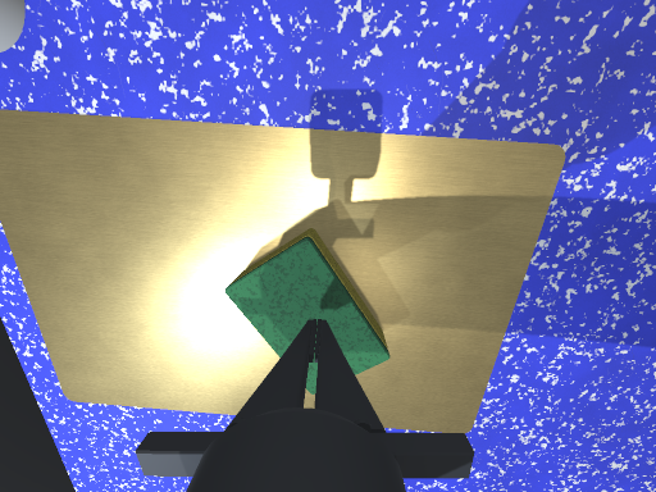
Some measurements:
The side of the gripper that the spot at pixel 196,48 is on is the left.
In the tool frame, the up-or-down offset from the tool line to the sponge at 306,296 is 12 millimetres up.
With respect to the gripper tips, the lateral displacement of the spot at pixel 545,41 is 121 millimetres right.
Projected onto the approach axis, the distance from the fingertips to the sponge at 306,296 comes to 9 millimetres.
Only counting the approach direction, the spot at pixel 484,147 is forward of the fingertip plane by 35 millimetres.
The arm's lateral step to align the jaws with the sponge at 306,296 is 7 millimetres left.
